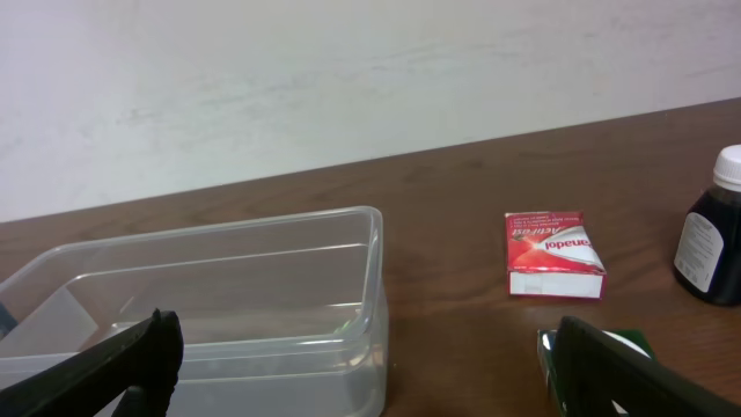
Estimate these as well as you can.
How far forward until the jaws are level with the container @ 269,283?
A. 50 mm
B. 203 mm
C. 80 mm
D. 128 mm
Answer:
B.
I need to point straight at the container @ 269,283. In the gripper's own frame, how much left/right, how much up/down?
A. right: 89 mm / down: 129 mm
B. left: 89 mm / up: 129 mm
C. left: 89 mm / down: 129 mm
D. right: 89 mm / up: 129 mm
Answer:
C.
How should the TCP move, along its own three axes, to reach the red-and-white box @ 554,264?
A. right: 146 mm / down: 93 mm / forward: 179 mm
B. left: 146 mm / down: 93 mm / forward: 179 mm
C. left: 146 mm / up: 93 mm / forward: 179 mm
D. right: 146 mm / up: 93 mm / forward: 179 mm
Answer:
A.
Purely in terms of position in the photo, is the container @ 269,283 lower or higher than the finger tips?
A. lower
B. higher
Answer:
B.
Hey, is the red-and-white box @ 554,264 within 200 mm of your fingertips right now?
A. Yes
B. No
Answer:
B.
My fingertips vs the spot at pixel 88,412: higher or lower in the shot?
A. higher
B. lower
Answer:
A.
